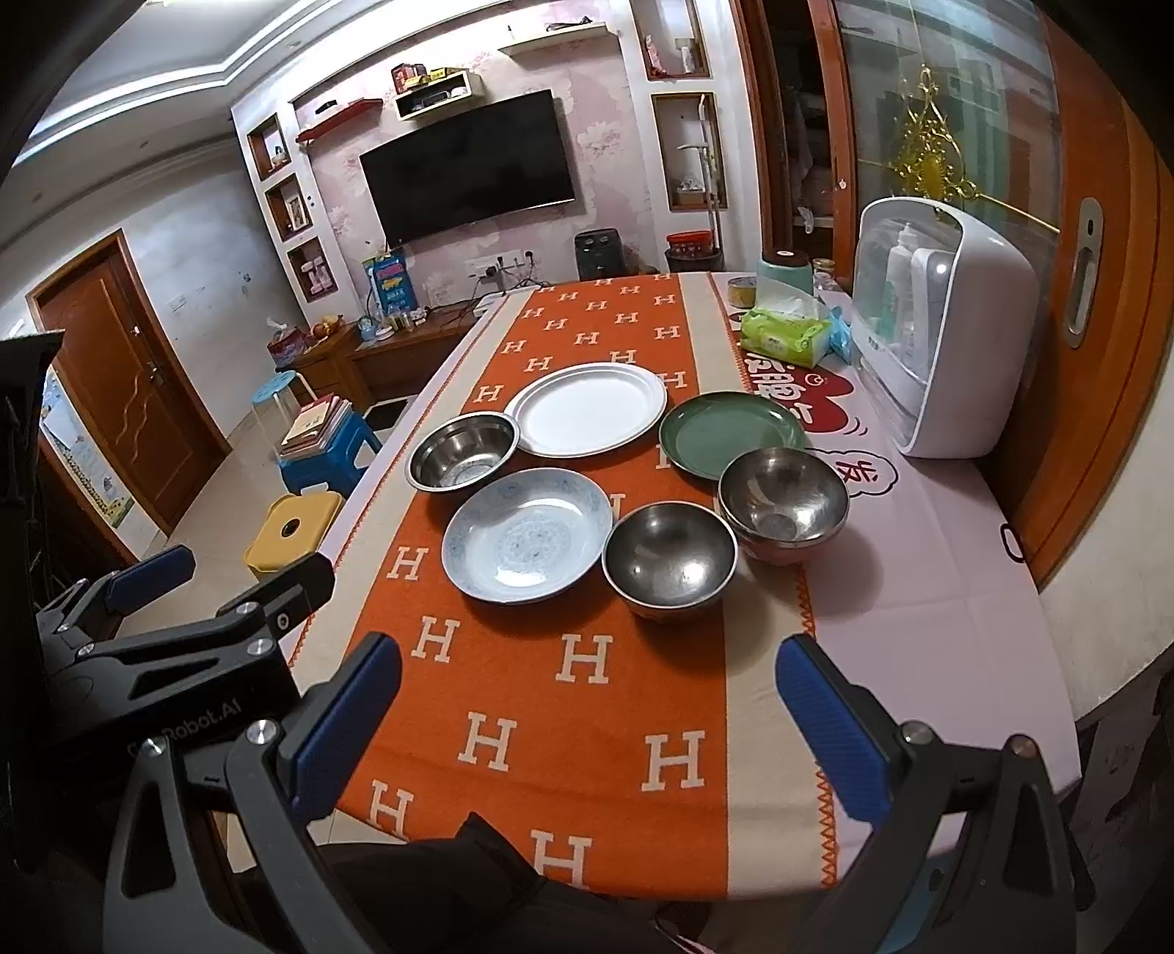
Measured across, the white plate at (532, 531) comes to one hundred seventy-nine millimetres.
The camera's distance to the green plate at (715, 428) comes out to five hundred thirty-six millimetres.
